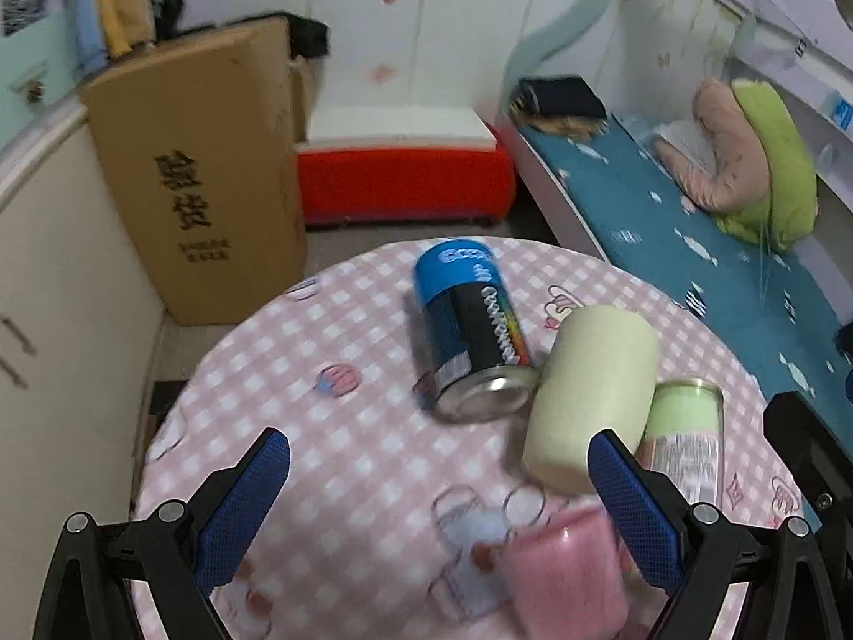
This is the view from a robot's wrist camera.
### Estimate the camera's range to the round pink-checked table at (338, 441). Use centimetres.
23.1 cm

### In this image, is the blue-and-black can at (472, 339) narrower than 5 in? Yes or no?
yes

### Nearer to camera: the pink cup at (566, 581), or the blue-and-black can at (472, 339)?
the pink cup

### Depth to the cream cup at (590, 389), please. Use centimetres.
19.9 cm

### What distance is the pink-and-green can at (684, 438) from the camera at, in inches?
7.4 in

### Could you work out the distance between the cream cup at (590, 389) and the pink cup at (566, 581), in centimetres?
10.5 cm

